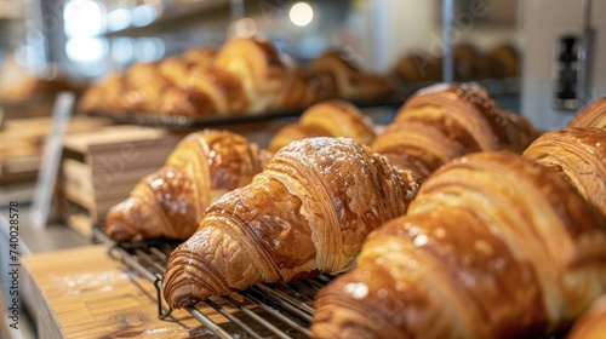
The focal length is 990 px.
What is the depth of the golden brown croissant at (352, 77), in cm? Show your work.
Endpoints: (314, 58), (381, 96)
Actual span ≈ 8.7 cm
Span in the image = √((381 - 314)² + (96 - 58)²) = 77 px
Depth = focal length · actual span / span in the image = 990 · 8.7 / 77 = 111.9 cm
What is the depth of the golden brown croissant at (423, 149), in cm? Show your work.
Endpoints: (371, 145), (464, 152)
Actual span ≈ 6.5 cm
Span in the image = √((464 - 371)² + (152 - 145)²) = 93 px
Depth = focal length · actual span / span in the image = 990 · 6.5 / 93 = 69.2 cm
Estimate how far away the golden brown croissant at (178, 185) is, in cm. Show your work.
Endpoints: (118, 241), (231, 131)
Actual span ≈ 11.3 cm
Span in the image = √((231 - 118)² + (241 - 131)²) = 158 px
Depth = focal length · actual span / span in the image = 990 · 11.3 / 158 = 70.8 cm
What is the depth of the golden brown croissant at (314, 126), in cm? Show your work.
Endpoints: (270, 141), (376, 133)
Actual span ≈ 8.8 cm
Span in the image = √((376 - 270)² + (141 - 133)²) = 106 px
Depth = focal length · actual span / span in the image = 990 · 8.8 / 106 = 82.2 cm
